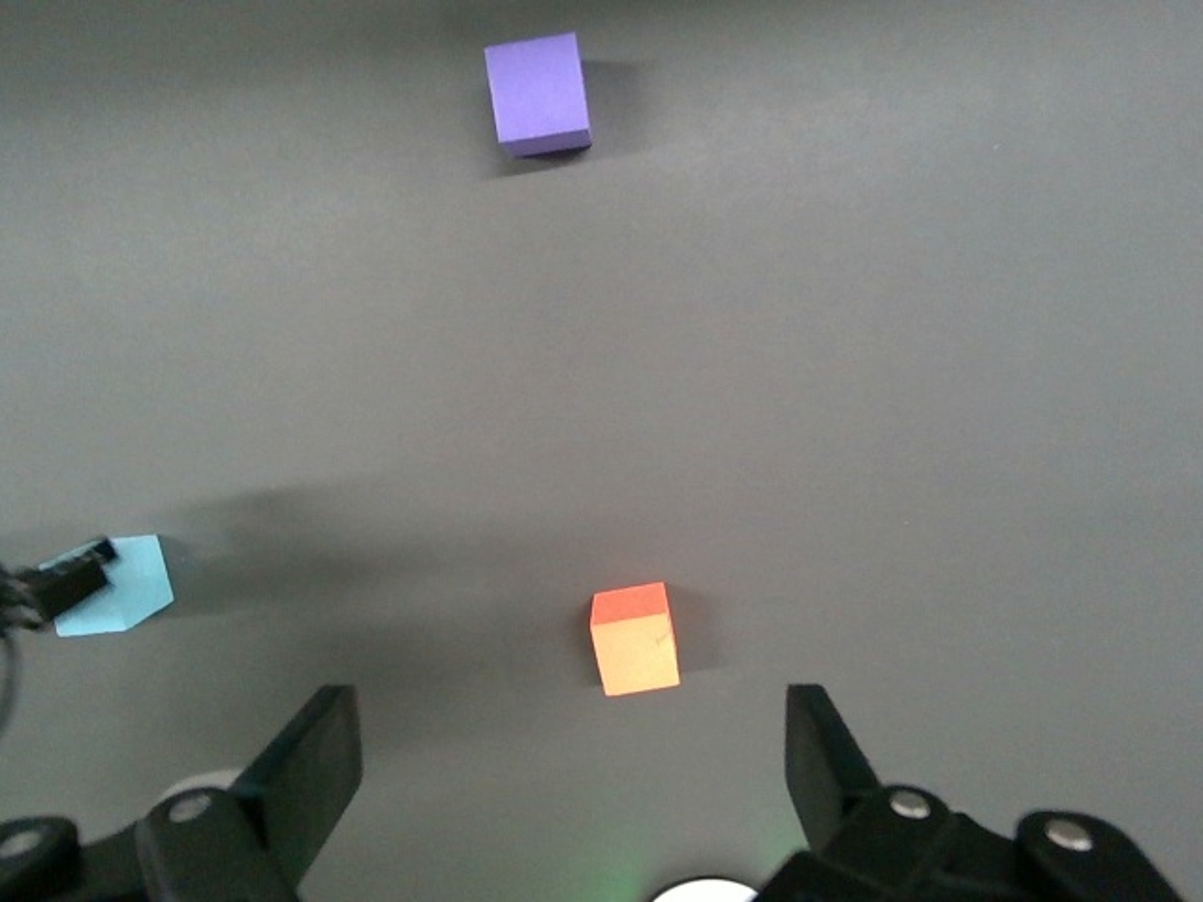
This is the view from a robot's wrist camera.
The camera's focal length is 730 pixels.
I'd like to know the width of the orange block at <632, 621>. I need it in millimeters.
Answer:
60 millimeters
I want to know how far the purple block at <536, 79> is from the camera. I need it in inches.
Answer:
18.9 inches
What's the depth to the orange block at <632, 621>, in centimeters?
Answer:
56.5 centimeters
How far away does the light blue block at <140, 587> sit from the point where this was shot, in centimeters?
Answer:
59.8 centimeters
